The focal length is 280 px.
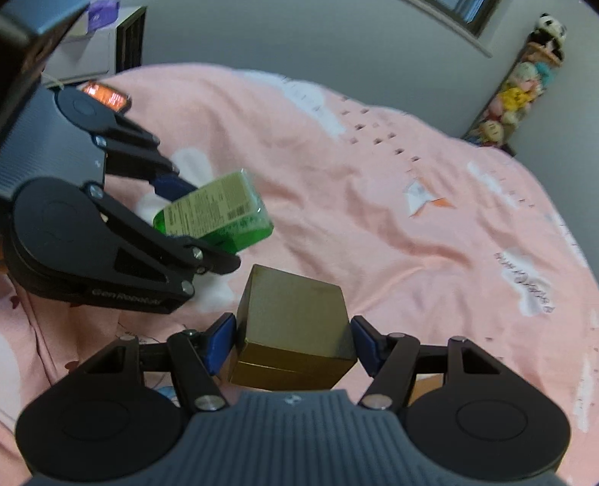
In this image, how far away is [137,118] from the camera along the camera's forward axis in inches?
8.87

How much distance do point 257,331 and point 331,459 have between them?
0.074m

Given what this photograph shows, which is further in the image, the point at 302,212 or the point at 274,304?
the point at 302,212

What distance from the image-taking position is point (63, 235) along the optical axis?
2.77 inches

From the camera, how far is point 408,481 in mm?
32

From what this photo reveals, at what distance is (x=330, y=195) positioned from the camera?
0.372m

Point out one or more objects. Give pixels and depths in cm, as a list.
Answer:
- gold-brown cardboard box (295, 312): 12.4 cm
- white cabinet (97, 50): 63.0 cm

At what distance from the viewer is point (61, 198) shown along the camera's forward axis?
2.93 inches

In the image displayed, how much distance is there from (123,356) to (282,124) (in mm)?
308

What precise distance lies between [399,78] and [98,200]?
1742 millimetres

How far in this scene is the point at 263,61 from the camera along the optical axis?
3.855 feet

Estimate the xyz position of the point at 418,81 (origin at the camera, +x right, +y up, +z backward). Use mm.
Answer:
(722, 987, -1431)

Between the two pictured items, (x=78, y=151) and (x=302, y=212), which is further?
(x=302, y=212)

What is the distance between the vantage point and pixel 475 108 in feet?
5.504

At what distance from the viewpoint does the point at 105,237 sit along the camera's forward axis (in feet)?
0.292

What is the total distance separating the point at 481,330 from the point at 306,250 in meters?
0.264

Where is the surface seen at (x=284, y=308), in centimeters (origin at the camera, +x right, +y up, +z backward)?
(-0.7, -2.9, -12.4)

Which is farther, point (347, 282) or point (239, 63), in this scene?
point (239, 63)
